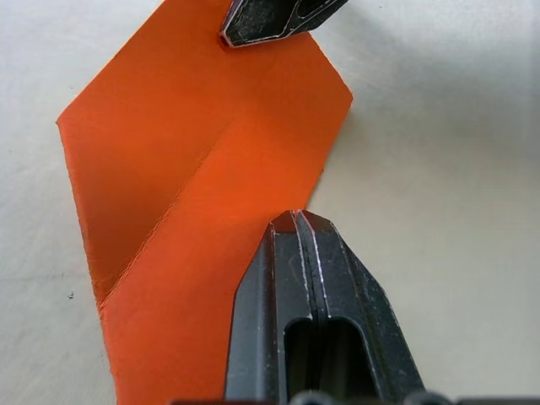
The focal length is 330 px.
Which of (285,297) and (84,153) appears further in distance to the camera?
(84,153)

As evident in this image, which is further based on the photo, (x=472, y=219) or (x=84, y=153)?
(x=472, y=219)

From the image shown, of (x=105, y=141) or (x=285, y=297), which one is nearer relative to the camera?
(x=285, y=297)

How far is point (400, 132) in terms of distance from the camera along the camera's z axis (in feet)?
0.455

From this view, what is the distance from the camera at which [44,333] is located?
0.078 metres

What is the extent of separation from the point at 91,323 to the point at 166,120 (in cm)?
5.7

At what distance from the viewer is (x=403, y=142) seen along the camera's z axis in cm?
13.6

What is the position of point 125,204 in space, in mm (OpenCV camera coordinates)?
(-37, 1, 85)

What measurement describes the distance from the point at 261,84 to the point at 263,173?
32 mm

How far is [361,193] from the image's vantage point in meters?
0.119

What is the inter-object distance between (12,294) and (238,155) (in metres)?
0.070

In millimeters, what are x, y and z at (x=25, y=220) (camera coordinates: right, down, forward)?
(-69, 5, 93)

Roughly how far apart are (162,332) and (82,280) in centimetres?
2.7

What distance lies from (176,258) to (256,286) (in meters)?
0.029

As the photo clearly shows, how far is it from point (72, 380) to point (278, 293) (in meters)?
0.053

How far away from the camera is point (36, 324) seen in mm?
79

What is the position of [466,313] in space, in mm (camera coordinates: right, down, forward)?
(62, 36, 105)

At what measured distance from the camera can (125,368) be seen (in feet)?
0.242

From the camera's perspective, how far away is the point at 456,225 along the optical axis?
0.121 meters

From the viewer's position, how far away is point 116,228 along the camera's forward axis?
0.082 metres

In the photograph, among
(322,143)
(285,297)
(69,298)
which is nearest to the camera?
(285,297)

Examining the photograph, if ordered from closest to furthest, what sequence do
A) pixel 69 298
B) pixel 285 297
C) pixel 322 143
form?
1. pixel 285 297
2. pixel 69 298
3. pixel 322 143

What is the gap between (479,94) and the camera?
15.9 cm
